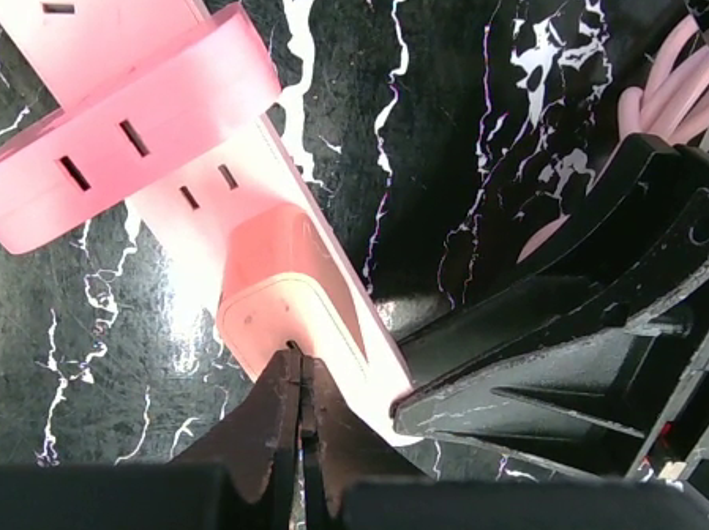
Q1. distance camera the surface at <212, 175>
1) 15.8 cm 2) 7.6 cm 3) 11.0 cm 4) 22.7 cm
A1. 1)

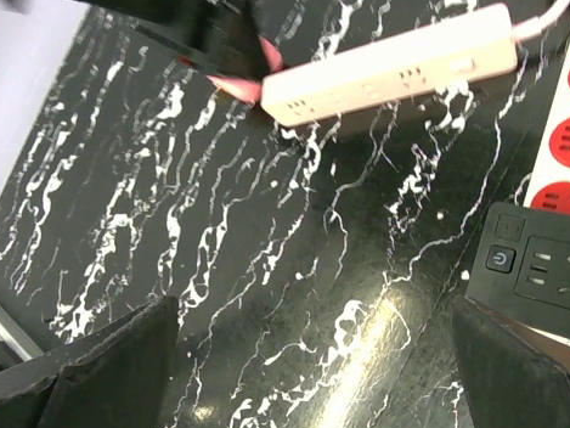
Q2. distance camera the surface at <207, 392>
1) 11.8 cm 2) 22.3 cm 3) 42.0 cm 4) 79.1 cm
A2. 3)

